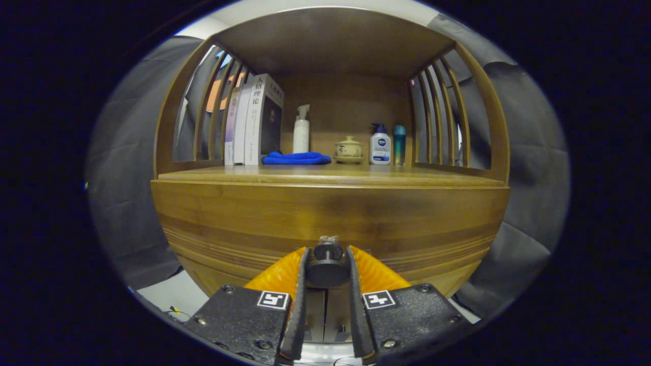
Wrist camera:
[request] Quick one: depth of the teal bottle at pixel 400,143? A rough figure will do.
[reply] Roughly 48 cm
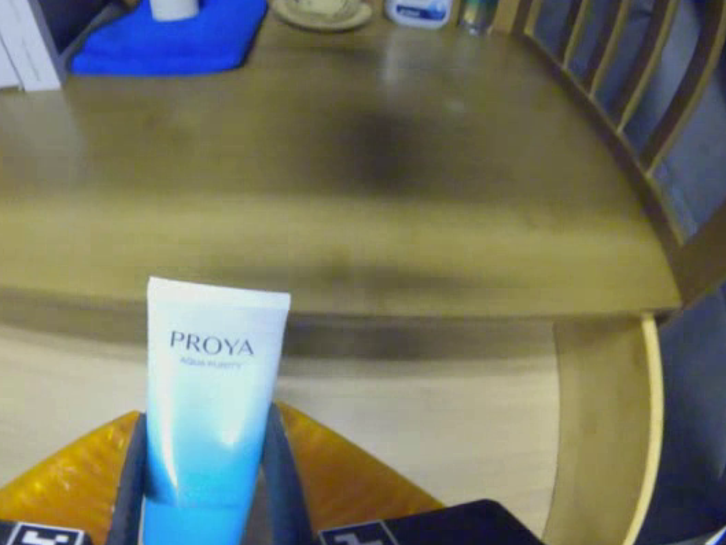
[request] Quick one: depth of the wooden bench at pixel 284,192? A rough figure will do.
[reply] Roughly 22 cm
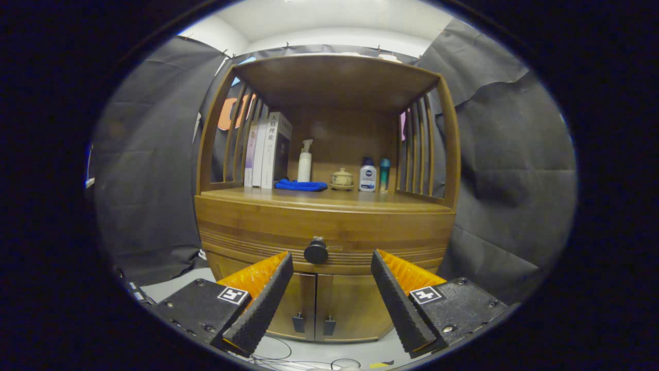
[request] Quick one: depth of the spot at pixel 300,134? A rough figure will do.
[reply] Roughly 67 cm
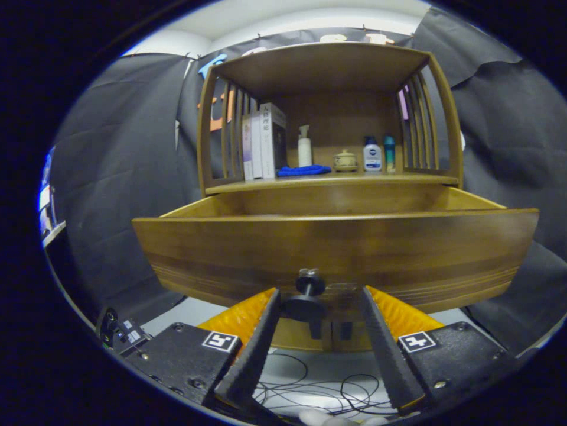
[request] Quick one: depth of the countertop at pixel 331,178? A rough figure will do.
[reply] Roughly 33 cm
